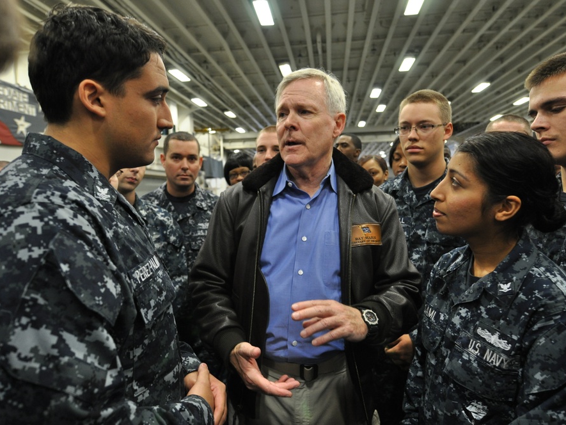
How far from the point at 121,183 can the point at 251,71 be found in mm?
8910

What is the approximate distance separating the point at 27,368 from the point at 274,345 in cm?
108

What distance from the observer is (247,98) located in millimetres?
12994

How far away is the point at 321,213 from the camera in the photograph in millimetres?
1735

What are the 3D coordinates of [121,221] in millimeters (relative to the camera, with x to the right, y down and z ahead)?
(-417, 22, 960)

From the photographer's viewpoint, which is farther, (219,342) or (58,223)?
(219,342)

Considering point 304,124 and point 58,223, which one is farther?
point 304,124

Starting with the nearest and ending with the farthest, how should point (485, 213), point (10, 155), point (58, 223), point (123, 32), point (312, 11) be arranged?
point (58, 223) < point (123, 32) < point (485, 213) < point (10, 155) < point (312, 11)

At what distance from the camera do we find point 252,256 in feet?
5.46

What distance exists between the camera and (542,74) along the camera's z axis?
177cm

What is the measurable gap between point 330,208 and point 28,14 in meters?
6.96

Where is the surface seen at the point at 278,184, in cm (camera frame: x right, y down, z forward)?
(-2, -14, 182)

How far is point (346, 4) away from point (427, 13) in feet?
5.78

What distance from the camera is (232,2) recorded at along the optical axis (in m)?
7.02

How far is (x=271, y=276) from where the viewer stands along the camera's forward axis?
1.65m

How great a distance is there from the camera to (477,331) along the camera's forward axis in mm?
1264

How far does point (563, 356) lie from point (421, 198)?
1.52 meters

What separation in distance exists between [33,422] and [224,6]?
25.2ft

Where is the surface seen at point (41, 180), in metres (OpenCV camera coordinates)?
(-0.52, -0.07, 0.80)

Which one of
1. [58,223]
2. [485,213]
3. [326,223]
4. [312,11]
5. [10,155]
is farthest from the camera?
[312,11]

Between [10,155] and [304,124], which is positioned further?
[10,155]

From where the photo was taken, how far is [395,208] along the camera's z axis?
5.90ft

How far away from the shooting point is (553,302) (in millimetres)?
1131
